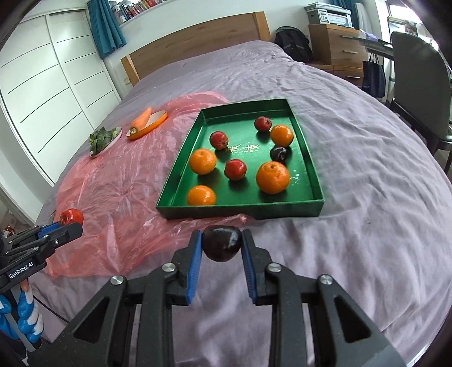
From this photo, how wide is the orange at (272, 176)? My estimate is 0.044 m.
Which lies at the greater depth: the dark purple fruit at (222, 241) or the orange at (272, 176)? I think the orange.
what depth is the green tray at The depth is 0.243 m.
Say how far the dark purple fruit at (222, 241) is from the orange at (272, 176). ~0.131 m
